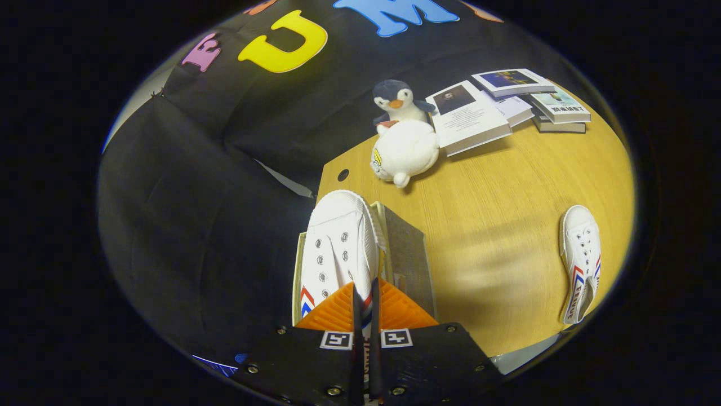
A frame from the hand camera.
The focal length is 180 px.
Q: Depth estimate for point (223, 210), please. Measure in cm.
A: It's about 66.5 centimeters away.
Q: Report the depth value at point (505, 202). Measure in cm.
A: Point (505, 202) sits about 28.0 centimeters away.
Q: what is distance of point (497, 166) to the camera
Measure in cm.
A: Roughly 31.6 centimeters.
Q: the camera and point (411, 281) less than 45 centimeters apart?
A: Yes.
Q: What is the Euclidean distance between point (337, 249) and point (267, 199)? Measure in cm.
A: That's roughly 89.3 centimeters.
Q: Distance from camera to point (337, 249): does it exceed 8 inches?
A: No.
